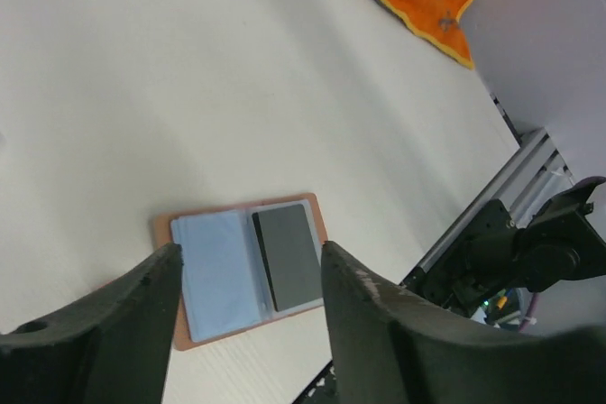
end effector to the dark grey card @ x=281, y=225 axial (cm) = 12
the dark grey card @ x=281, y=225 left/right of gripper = right
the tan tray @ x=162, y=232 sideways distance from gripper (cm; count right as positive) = -7
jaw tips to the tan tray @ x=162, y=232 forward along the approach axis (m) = 0.09
